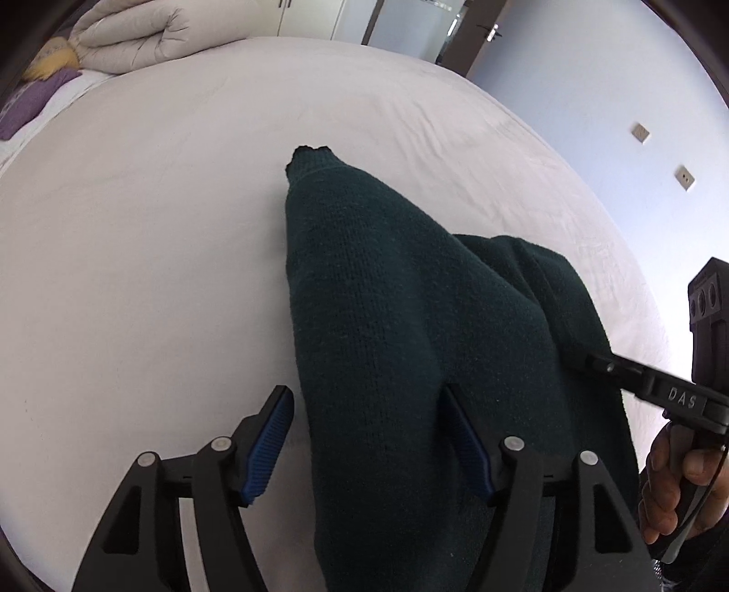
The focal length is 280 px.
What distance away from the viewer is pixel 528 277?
16.3 cm

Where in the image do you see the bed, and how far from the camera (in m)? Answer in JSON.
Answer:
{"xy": [136, 227], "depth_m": 0.154}

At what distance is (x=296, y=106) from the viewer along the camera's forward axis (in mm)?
299

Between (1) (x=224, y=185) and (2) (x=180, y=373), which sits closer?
(2) (x=180, y=373)

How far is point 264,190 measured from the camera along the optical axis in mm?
201

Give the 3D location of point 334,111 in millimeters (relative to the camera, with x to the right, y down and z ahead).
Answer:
(-42, -285, 312)

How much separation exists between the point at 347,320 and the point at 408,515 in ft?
0.242

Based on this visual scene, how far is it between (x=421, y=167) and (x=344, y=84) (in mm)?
324

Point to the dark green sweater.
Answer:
(387, 345)

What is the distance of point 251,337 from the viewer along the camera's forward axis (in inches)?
5.68

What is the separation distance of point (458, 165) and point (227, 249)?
0.298m

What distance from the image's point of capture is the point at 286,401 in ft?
0.337

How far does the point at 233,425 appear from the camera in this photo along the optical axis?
12.0 cm

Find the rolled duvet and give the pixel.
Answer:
(136, 36)

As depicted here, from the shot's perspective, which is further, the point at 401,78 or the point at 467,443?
the point at 401,78

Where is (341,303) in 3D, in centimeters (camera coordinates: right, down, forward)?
(-0.8, -0.5, 9.9)

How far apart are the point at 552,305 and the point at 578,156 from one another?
5.778 feet

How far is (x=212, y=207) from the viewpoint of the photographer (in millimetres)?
179

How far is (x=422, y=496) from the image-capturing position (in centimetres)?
8.6

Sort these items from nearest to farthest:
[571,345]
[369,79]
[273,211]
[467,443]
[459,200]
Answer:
1. [467,443]
2. [571,345]
3. [273,211]
4. [459,200]
5. [369,79]
